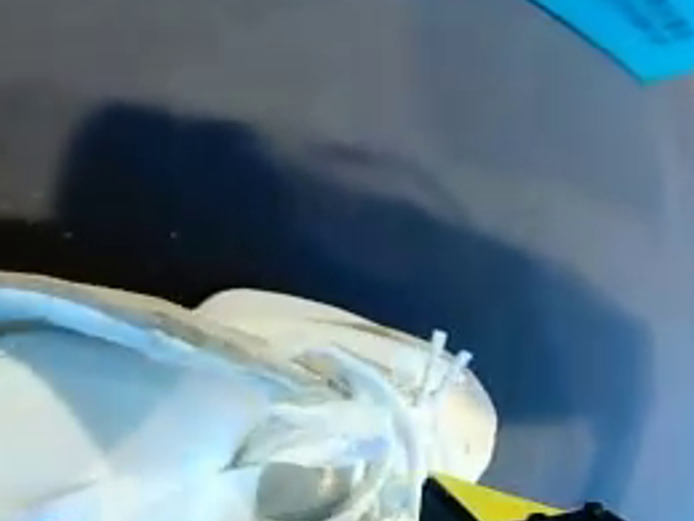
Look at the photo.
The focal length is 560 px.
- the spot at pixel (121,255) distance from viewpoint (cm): 18.2
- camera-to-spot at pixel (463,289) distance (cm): 29.2
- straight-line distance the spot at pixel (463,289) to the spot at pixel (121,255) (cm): 17.8
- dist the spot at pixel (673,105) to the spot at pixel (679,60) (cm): 15.5
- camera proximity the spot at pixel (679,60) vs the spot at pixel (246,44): spot at pixel (246,44)
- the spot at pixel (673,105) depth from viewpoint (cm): 59.1
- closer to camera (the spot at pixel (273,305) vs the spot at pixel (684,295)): spot at pixel (273,305)
